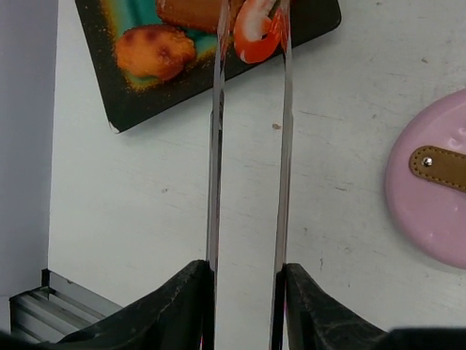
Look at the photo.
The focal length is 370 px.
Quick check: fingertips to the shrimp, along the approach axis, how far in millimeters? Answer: 166mm.
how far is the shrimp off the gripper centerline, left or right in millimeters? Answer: Right by 3mm.
